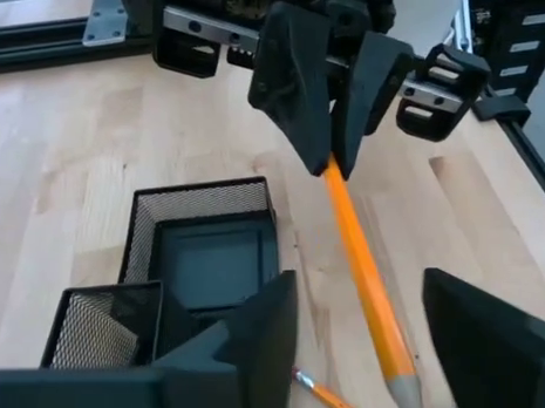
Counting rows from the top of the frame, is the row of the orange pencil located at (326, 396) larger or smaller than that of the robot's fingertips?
larger

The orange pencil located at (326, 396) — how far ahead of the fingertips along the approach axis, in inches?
3.8

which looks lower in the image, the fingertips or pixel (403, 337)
pixel (403, 337)

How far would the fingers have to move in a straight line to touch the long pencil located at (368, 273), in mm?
6

